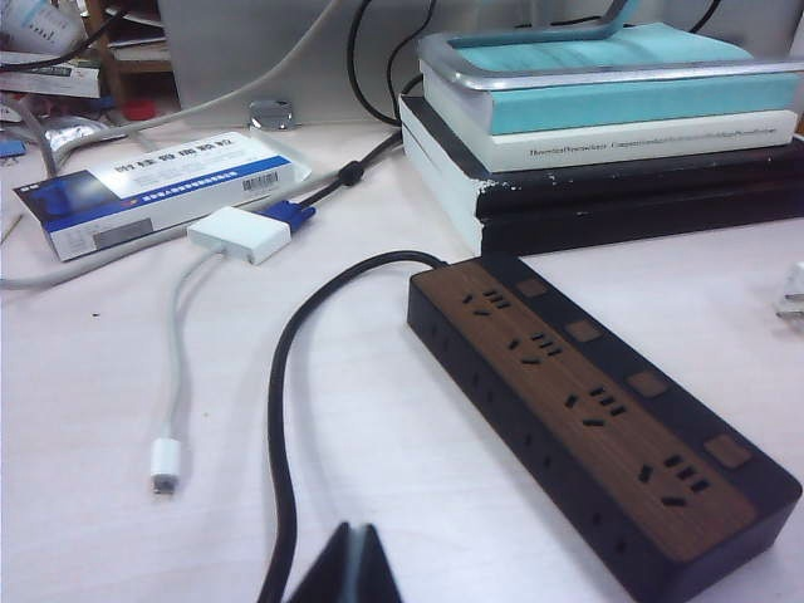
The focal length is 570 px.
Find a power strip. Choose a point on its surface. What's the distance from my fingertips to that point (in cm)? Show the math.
Where the fingertips would meet: at (357, 531), depth ≈ 9.5 cm
Power strip: at (666, 490), depth ≈ 20.9 cm
Ahead = object depth − fingertip depth = 20.9 − 9.5 = 11.4 cm
Right of the fingertips ≈ 10.2 cm
Down from the fingertips ≈ 3.0 cm
Straight-line distance = √(ahead² + right² + down²) = √(11.4² + 10.2² + 3.0²) = 15.6 cm
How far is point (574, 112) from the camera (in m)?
0.40
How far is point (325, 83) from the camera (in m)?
0.58
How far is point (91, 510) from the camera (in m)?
0.24
